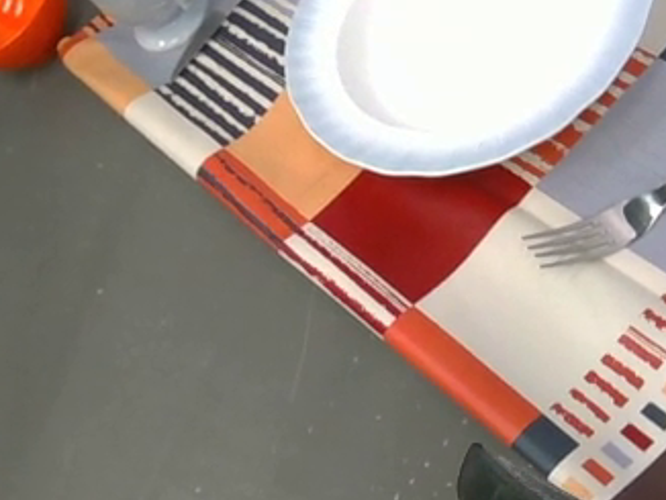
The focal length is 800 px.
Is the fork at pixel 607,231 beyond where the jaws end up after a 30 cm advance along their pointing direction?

no

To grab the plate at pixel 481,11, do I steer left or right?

right

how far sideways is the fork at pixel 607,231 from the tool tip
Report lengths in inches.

right by 7.7 in

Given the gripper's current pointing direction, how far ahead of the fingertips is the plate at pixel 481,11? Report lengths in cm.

approx. 38.8 cm

